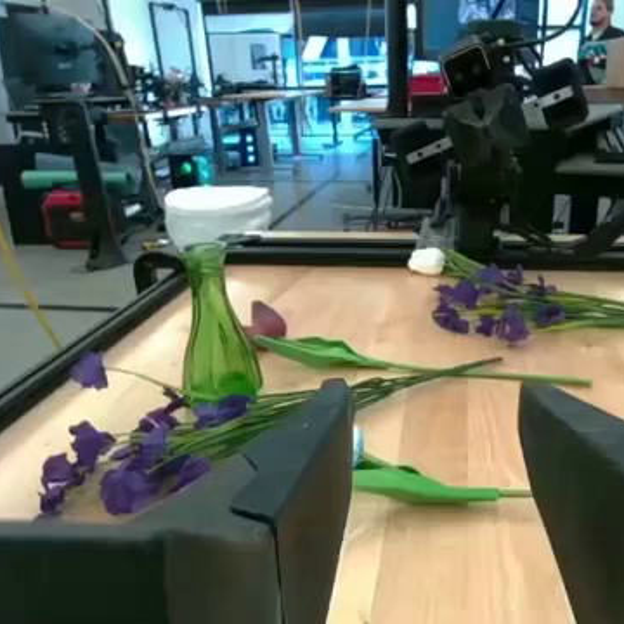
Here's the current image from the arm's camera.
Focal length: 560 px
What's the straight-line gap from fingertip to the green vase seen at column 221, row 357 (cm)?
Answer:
36.4 cm
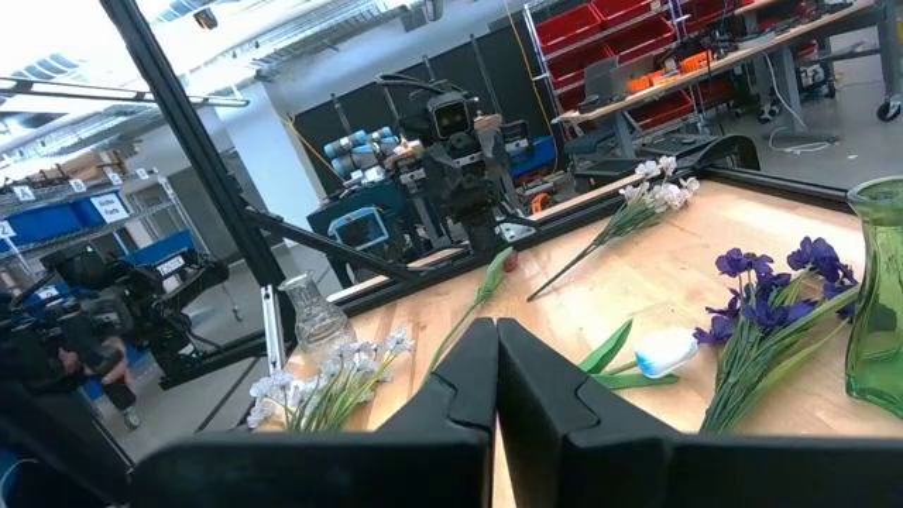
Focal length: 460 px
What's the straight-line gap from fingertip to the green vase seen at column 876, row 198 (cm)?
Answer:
24.6 cm
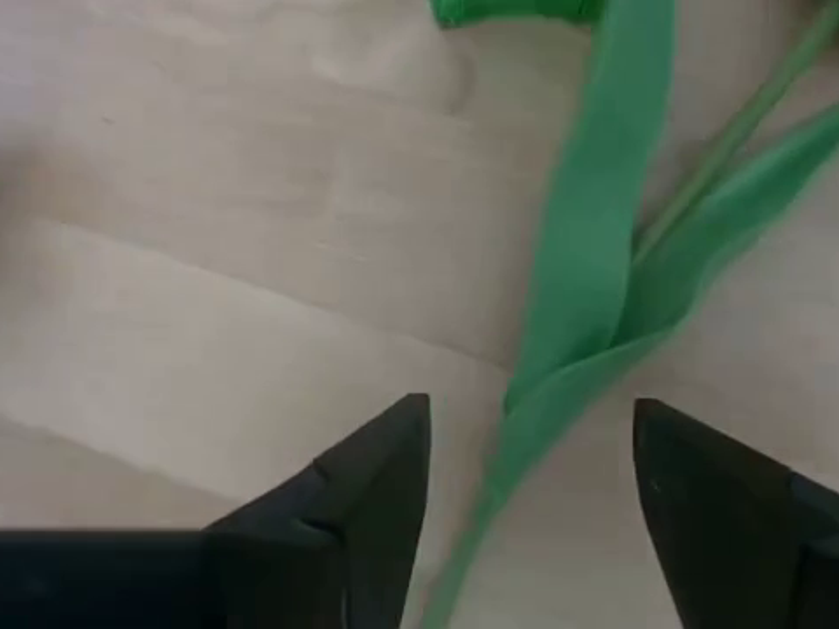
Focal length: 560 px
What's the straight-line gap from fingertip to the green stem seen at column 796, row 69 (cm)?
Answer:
8.4 cm
